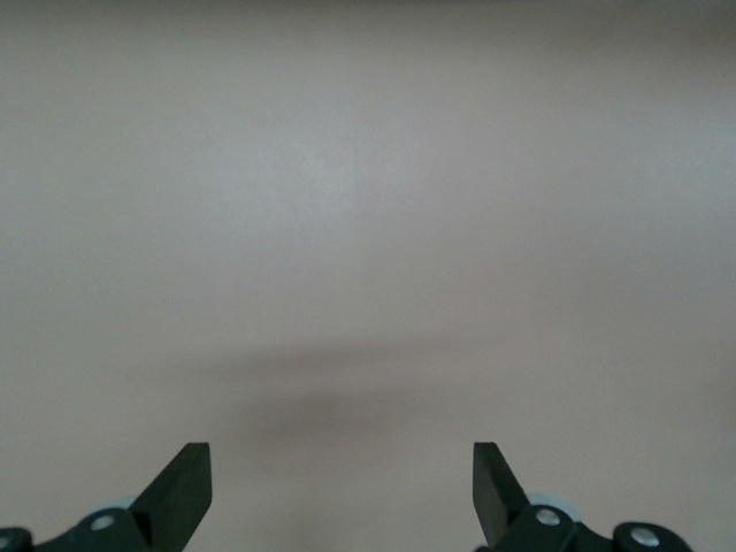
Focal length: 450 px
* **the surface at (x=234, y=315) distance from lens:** 24 inches
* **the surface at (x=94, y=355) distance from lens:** 23 inches
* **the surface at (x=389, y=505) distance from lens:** 26 inches
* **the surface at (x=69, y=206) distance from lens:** 22 inches
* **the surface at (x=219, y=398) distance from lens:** 24 inches
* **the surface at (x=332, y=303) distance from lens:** 24 inches
